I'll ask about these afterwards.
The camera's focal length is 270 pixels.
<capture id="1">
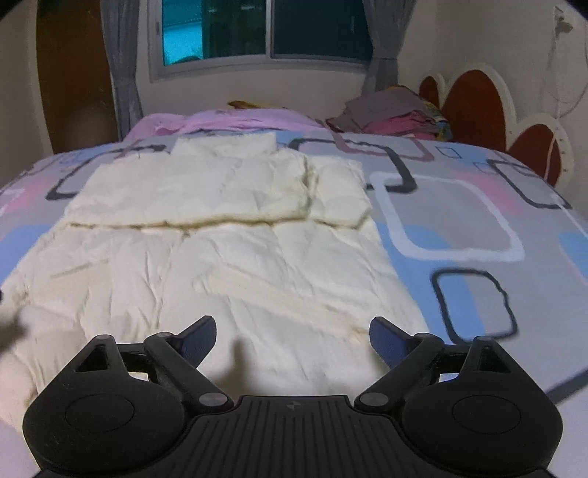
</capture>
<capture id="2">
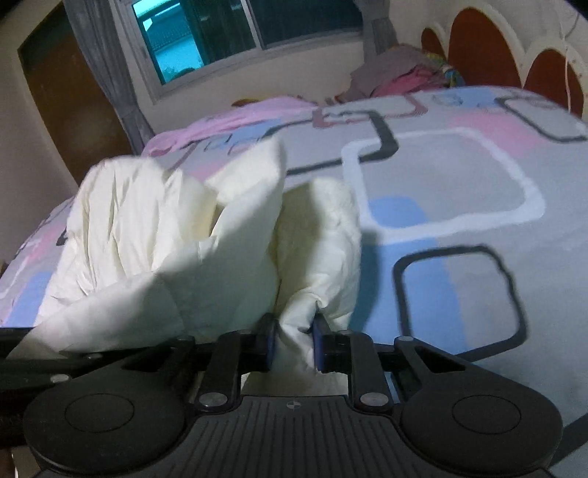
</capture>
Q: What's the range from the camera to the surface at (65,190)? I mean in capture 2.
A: The surface at (65,190) sits about 2028 millimeters away.
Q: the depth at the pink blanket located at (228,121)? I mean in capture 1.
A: About 813 millimeters from the camera.
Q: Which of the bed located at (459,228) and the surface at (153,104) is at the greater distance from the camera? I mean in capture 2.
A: Farther: the surface at (153,104)
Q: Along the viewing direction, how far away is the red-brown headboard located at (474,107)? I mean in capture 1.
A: Looks like 1117 millimeters.
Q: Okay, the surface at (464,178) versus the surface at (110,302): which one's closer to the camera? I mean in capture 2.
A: Should be the surface at (110,302).
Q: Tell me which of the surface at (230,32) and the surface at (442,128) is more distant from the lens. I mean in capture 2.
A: That would be the surface at (230,32).
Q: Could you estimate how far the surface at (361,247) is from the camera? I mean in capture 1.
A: It's 300 millimeters away.
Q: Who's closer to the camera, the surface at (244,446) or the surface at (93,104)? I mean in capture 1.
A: Pretty sure it's the surface at (244,446).
